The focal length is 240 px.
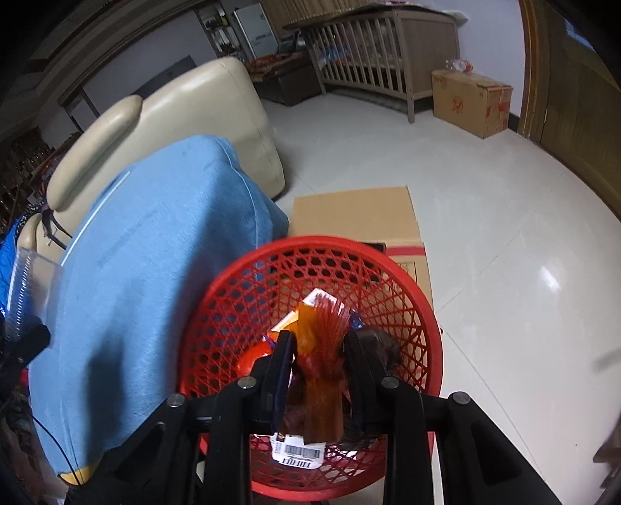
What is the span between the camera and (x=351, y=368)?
3.37 inches

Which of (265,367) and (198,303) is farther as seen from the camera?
(198,303)

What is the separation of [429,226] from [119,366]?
1.027 meters

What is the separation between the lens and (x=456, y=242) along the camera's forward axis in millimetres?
815

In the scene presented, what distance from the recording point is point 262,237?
32.0cm

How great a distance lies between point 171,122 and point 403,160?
1127 millimetres

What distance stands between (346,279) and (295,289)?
67 millimetres

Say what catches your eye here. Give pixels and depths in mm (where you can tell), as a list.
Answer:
- barcode label [299,452]
- orange translucent wrapper [322,373]: 96 mm
- red mesh basket [408,295]

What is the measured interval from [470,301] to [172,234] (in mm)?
841

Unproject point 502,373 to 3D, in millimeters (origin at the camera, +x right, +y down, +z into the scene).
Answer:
(595, 316, 528)

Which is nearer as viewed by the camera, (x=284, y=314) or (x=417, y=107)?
(x=284, y=314)

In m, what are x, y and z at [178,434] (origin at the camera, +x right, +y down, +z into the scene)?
(-0.038, 0.045, 0.048)

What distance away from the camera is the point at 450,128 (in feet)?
4.005

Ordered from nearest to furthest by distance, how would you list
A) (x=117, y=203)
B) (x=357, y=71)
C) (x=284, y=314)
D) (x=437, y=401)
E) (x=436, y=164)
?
(x=437, y=401)
(x=284, y=314)
(x=117, y=203)
(x=436, y=164)
(x=357, y=71)

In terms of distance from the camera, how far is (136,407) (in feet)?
0.472

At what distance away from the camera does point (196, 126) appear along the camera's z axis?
618mm

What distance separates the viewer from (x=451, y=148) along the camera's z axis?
3.641ft

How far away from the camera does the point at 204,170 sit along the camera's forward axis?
1.004ft
